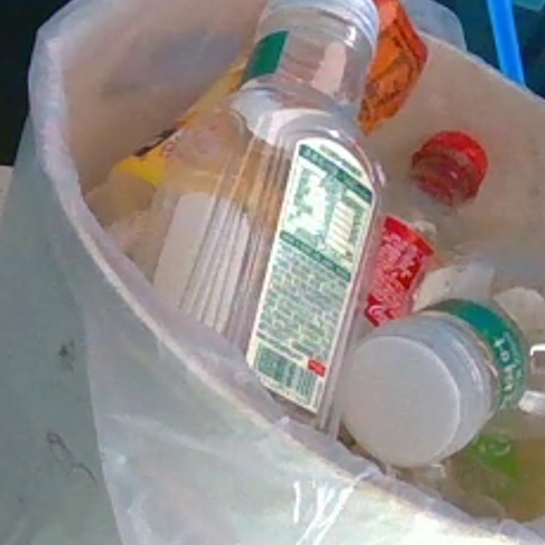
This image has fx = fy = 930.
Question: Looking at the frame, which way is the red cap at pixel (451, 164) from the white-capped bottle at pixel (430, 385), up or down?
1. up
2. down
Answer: 1

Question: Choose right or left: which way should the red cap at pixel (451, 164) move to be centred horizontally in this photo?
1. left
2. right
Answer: 1

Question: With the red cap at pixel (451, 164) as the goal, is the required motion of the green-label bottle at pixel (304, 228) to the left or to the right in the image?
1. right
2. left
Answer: 1

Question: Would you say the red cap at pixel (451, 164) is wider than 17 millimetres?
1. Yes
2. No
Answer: 1

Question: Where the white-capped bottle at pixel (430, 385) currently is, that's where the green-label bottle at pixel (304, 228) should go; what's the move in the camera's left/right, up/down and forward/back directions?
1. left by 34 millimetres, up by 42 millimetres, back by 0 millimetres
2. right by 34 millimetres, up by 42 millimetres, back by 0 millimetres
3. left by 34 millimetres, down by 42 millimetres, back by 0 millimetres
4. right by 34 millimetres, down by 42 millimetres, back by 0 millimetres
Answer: 4

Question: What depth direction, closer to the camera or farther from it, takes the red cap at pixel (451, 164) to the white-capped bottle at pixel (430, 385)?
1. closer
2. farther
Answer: 1

